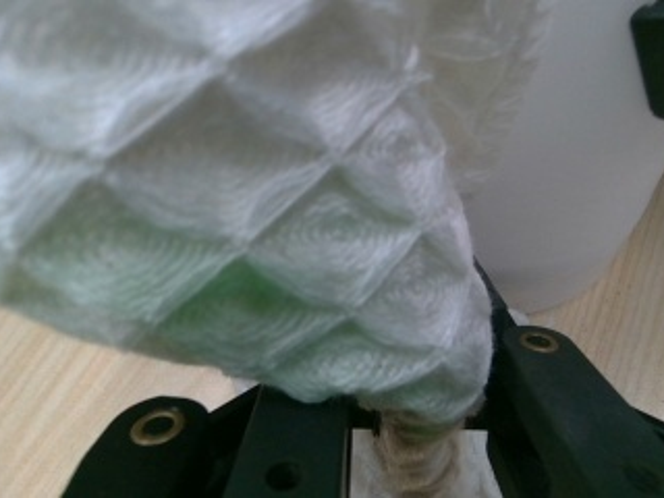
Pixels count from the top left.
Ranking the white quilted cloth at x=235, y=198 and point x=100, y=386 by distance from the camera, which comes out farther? point x=100, y=386
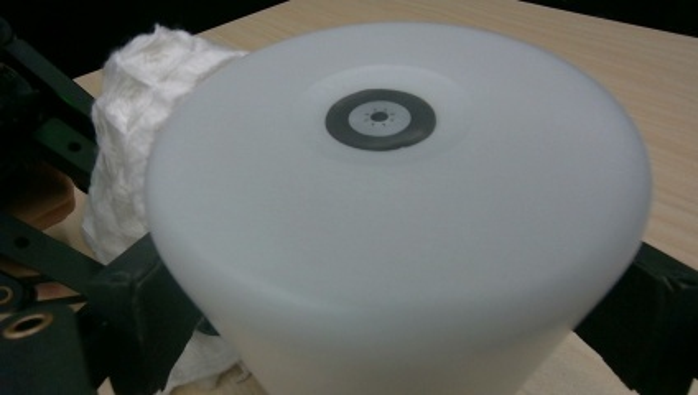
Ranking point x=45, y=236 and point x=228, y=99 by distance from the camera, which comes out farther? point x=45, y=236
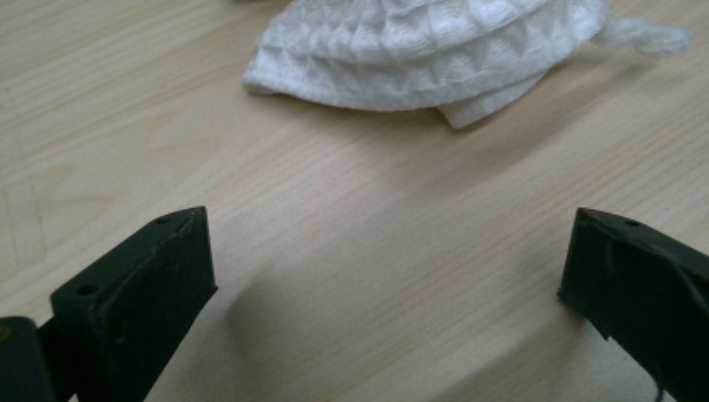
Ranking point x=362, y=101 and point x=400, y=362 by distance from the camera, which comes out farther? point x=362, y=101
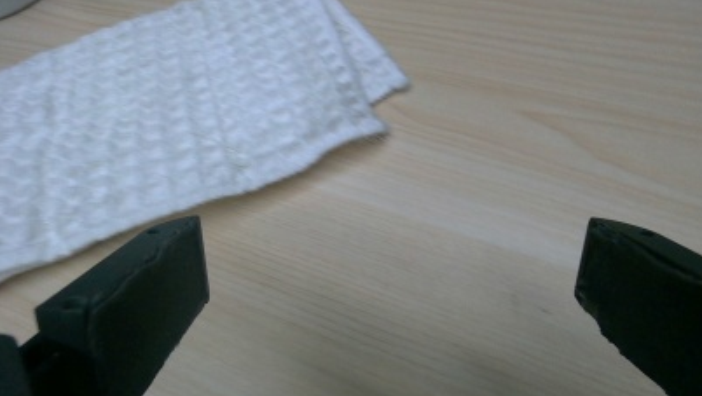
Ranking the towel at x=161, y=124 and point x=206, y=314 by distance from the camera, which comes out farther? towel at x=161, y=124
